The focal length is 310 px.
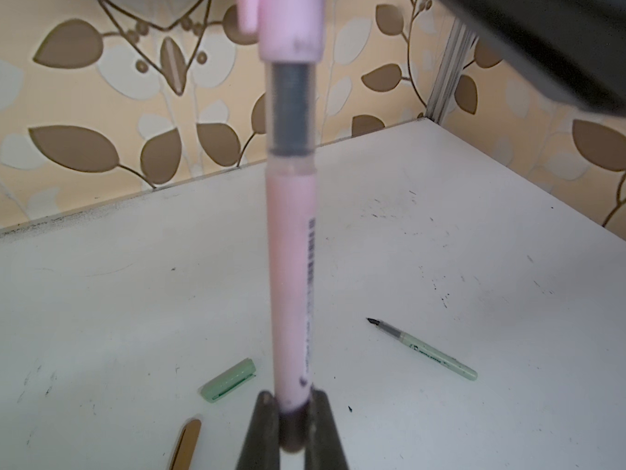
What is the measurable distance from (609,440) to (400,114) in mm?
644

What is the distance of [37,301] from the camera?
0.37 metres

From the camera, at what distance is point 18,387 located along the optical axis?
0.30 metres

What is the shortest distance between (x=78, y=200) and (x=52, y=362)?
0.922 feet

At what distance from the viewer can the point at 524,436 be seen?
1.032 feet

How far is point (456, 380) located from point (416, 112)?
62.9 cm

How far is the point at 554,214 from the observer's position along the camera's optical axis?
54.6 centimetres

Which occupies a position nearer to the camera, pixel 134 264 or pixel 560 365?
pixel 560 365

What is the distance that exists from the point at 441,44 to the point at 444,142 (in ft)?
0.68

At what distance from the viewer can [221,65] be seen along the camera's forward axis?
19.34 inches

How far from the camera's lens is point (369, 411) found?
1.039ft

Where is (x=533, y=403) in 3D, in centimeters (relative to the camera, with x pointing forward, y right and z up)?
(33.6, 22.5, -16.2)

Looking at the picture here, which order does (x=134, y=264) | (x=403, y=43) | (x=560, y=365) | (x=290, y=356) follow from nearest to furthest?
(x=290, y=356)
(x=560, y=365)
(x=134, y=264)
(x=403, y=43)

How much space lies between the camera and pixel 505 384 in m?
0.35

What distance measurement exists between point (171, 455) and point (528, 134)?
2.549 ft

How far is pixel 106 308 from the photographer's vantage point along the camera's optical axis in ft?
1.21

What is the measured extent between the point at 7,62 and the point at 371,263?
528 millimetres

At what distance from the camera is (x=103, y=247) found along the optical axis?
1.418 ft

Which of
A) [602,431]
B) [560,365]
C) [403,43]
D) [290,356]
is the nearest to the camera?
[290,356]

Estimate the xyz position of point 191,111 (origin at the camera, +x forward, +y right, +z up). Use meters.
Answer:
(0.509, -0.206, 0.196)

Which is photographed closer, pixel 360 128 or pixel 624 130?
pixel 624 130

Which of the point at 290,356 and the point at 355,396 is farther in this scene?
the point at 355,396

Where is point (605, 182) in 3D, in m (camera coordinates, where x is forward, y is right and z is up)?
(0.573, 0.505, 0.085)
